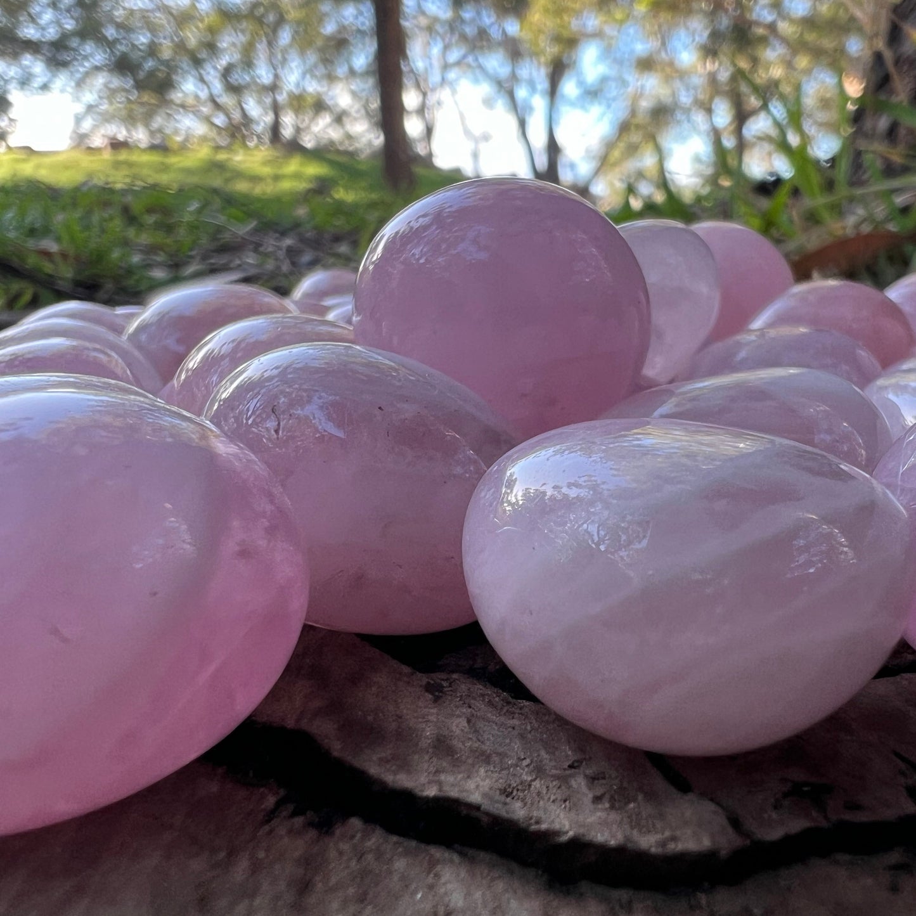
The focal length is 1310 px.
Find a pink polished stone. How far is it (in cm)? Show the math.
Pixel: (368, 478)
Endpoints: (294, 346), (448, 627)
Apparent size = √((448 - 294)² + (627 - 346)²) = 320 px
True size ≈ 2.5 cm
Depth = focal length · true size / apparent size = 1310 · 2.5 / 320 = 10.2 cm
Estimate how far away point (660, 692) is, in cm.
8.6
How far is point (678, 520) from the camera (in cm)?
8.6
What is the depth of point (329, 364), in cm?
10.6
